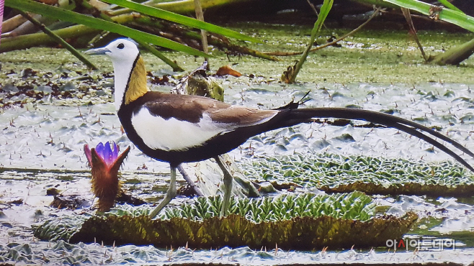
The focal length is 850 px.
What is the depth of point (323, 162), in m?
1.327
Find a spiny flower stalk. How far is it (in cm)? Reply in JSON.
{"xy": [105, 172], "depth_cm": 115.9}
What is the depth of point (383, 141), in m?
1.405
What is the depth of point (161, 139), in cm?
110.5
